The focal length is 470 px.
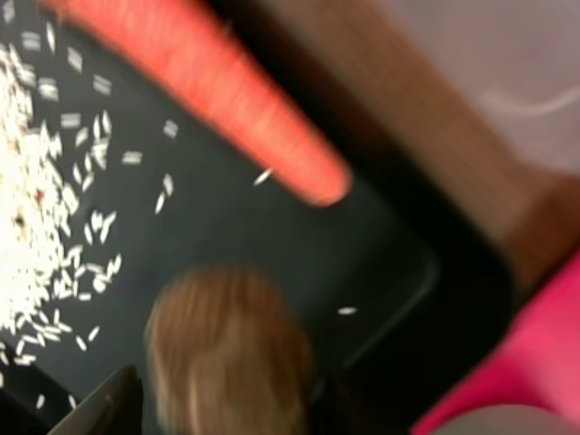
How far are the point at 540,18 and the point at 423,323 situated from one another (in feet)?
0.408

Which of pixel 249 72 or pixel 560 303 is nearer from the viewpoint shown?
pixel 249 72

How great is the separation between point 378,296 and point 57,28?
0.526 feet

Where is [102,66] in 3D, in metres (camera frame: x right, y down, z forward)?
(-0.068, -0.055, 0.164)

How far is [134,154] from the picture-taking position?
0.566ft

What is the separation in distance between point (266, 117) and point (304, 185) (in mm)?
29

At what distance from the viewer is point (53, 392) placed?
0.614 ft

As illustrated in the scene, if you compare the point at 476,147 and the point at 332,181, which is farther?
the point at 476,147

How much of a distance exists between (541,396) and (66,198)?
0.726ft

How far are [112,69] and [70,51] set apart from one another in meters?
0.016

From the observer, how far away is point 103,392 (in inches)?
3.01

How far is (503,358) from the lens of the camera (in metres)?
0.215

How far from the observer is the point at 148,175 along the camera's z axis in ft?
0.574

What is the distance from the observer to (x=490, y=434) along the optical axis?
7.55 inches

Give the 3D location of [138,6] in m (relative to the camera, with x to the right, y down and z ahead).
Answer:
(-0.044, -0.061, 0.133)

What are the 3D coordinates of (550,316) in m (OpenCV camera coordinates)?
(0.111, 0.042, 0.215)

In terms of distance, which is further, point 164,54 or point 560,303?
point 560,303

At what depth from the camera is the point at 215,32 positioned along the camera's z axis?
145mm

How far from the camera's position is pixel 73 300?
0.180 meters

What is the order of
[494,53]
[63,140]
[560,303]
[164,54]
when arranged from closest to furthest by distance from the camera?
[164,54]
[63,140]
[494,53]
[560,303]

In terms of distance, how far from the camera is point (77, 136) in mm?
168

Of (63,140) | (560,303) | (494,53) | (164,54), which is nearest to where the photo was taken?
(164,54)

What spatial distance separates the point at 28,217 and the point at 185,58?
0.088 meters
